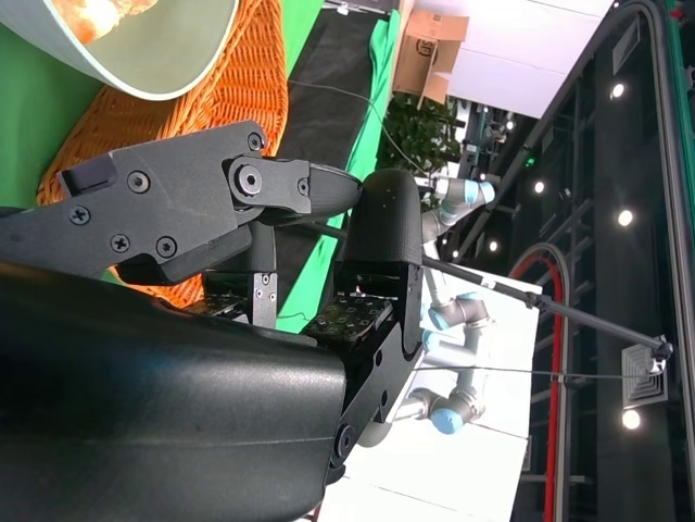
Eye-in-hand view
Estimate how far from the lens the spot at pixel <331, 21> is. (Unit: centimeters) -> 126.3 cm, roughly.
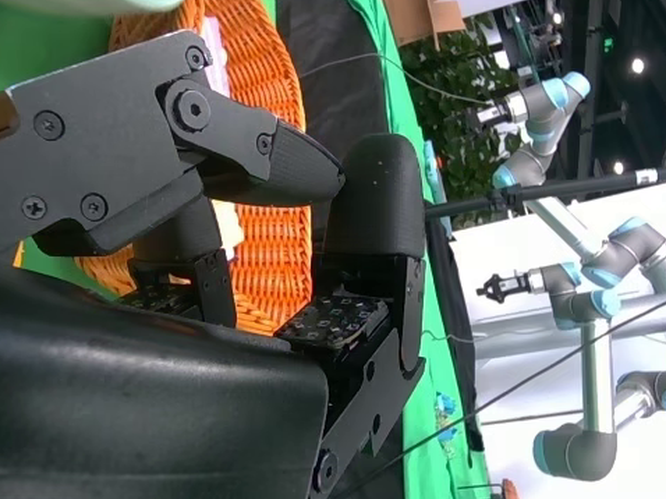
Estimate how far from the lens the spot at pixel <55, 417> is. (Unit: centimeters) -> 6.4 cm, roughly.
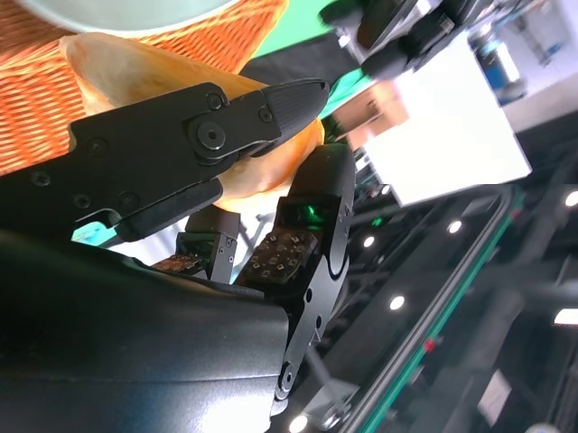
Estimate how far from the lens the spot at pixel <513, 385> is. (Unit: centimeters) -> 278.9 cm, roughly.
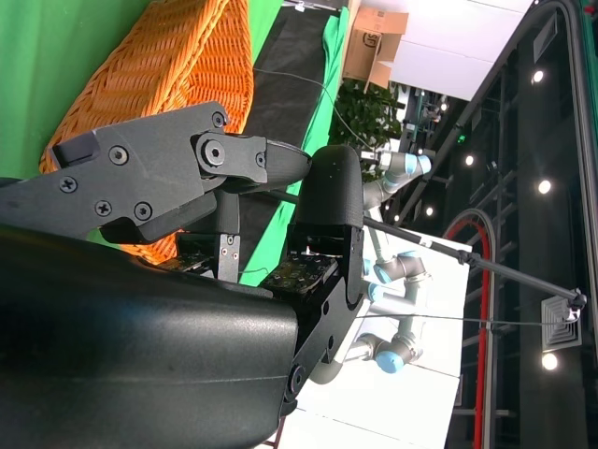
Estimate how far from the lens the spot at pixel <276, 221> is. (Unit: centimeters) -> 101.1 cm, roughly.
